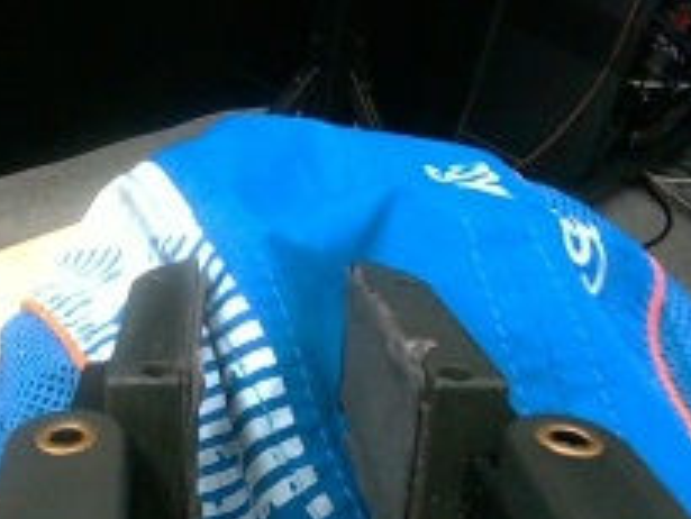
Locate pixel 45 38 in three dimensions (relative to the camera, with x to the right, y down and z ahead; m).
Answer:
(-0.524, -0.390, 1.227)

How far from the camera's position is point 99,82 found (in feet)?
4.43

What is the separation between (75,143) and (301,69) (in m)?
0.50

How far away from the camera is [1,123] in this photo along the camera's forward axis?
4.181ft

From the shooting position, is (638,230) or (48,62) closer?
(48,62)

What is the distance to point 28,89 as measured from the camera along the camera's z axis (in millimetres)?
1266

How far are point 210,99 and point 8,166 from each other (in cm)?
44.1

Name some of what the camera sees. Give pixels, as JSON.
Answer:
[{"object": "cap", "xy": [530, 328]}]

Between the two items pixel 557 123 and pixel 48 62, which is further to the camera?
pixel 557 123

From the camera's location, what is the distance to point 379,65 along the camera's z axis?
160.0 cm

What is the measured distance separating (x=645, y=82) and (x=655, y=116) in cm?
13.6

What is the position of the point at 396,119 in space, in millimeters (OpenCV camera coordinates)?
(97, -295, 1614)

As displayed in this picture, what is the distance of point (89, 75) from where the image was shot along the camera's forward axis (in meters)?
1.33

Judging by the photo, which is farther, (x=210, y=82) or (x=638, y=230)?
(x=638, y=230)

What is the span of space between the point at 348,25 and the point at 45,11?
0.60m

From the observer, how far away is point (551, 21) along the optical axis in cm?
136.7

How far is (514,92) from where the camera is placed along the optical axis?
147.9 centimetres

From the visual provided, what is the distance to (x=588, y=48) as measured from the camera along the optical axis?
1.37 m
